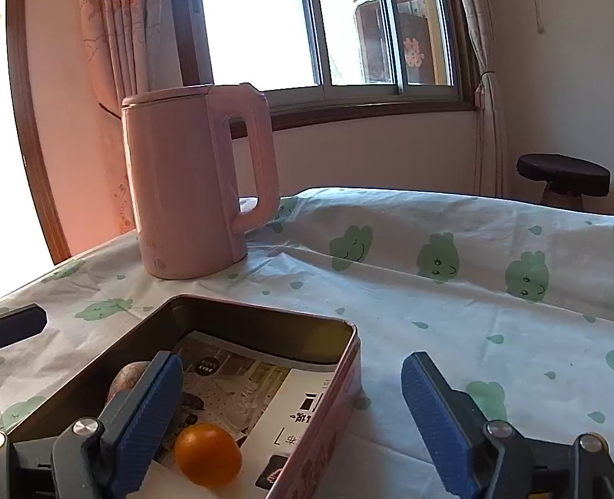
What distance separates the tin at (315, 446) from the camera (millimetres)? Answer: approx. 139 millimetres
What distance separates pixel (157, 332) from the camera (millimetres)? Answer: approx. 240 millimetres
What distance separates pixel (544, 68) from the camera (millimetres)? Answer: approx. 1673 millimetres
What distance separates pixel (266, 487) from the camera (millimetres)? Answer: approx. 147 millimetres
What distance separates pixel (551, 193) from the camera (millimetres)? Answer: approx. 1589 millimetres
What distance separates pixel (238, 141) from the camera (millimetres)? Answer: approx. 1140 millimetres
